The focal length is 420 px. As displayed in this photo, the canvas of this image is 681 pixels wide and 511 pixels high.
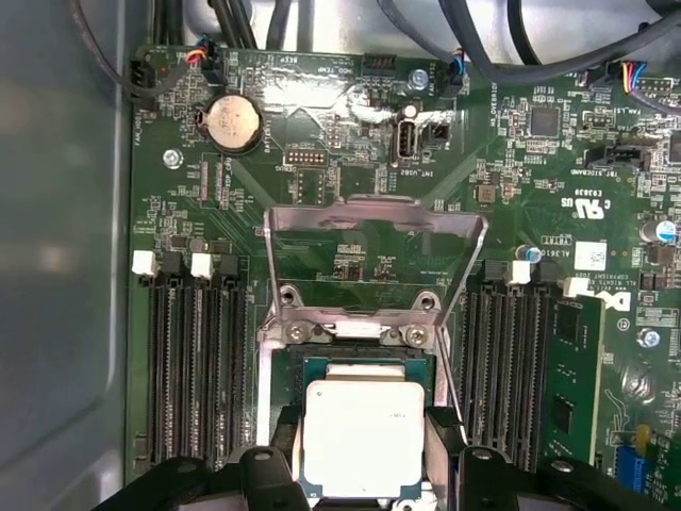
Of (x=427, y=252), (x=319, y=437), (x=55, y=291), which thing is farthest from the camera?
(x=427, y=252)

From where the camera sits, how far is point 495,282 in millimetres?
166

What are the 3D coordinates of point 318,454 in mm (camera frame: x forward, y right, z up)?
(150, -7, -69)

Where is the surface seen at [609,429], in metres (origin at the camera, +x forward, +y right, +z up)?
(0.175, 0.114, -0.071)

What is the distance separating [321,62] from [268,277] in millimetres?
87

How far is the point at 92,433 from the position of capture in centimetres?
14.9

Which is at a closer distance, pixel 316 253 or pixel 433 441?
pixel 433 441

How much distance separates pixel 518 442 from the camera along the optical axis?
171 mm

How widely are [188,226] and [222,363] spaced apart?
5.6cm

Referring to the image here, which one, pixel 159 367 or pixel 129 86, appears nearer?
pixel 129 86

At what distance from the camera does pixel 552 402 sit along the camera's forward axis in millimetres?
163

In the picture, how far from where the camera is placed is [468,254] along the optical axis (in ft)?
0.551

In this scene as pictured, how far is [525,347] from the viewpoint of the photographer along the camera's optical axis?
0.557 feet

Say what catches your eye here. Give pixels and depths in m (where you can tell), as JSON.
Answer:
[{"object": "green motherboard", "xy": [510, 191], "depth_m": 0.168}, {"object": "metal load plate", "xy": [371, 213]}, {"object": "coin battery", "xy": [231, 120], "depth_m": 0.159}, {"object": "cpu", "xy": [365, 437], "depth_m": 0.149}, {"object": "socket", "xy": [287, 371], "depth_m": 0.168}]

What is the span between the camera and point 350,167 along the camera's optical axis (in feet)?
0.550

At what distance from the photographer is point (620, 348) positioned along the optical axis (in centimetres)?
17.4

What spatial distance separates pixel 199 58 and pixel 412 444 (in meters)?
0.155

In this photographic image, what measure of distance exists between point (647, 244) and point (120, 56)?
22.1 centimetres
